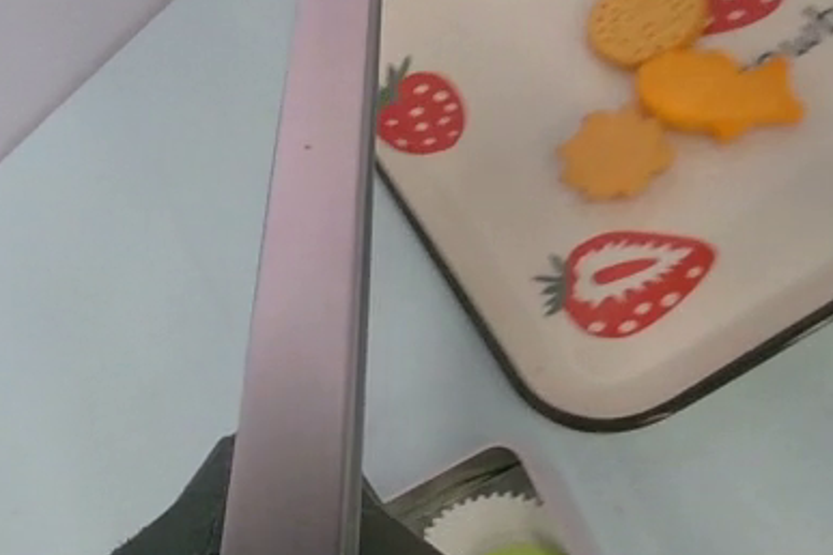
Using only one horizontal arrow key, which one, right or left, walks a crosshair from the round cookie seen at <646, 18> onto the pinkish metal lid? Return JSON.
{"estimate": "left"}
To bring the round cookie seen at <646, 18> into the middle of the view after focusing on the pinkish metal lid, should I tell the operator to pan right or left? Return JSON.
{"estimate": "right"}
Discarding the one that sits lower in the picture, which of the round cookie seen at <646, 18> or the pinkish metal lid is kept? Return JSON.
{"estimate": "the round cookie"}
